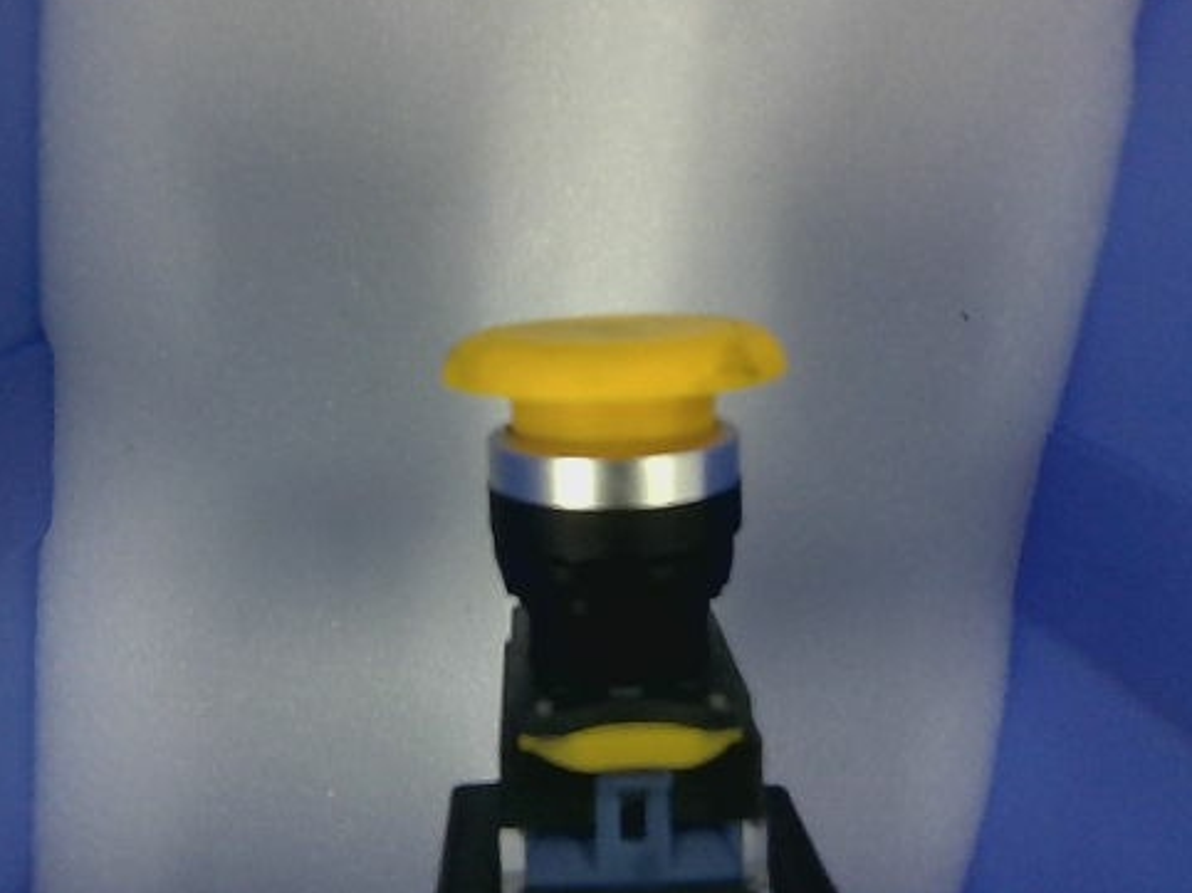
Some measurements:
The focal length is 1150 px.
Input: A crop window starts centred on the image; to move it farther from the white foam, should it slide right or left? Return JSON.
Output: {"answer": "right"}
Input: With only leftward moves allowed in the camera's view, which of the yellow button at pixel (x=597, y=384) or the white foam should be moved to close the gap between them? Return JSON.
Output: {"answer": "the yellow button"}
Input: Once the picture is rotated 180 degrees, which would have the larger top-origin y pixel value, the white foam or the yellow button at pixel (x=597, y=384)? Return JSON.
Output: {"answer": "the white foam"}
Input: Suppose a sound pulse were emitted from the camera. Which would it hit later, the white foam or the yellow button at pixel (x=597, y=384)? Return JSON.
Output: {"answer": "the white foam"}
